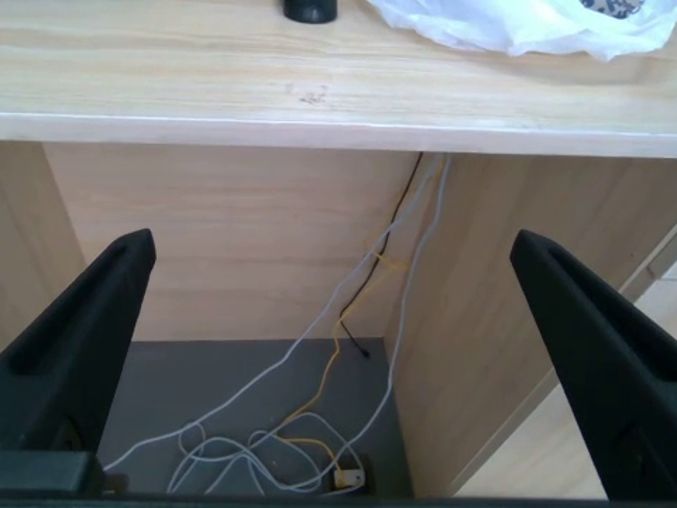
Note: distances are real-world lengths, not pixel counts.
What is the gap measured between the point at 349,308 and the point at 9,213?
75.4cm

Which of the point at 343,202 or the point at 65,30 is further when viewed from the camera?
the point at 343,202

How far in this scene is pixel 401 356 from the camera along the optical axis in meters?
1.119

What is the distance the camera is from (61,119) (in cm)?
27.3

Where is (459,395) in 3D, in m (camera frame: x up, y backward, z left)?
(-0.251, -0.827, -0.207)

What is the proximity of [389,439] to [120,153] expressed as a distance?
864 mm

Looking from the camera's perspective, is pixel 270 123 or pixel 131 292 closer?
pixel 131 292

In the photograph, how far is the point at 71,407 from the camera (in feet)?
0.253

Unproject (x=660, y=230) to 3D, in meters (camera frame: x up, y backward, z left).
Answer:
(0.021, -0.445, -0.292)

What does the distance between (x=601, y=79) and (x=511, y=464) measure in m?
0.606

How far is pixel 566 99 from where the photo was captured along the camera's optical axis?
360mm

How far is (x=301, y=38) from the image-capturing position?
1.240 feet

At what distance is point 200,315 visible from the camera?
113.1 cm

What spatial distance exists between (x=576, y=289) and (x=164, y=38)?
354 mm

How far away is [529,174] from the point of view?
625 millimetres

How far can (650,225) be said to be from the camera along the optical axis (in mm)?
453

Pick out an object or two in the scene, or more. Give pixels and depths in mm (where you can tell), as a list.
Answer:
- mouse (310,10)
- shopping bag (515,21): 371 mm

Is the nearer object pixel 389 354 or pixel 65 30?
pixel 65 30
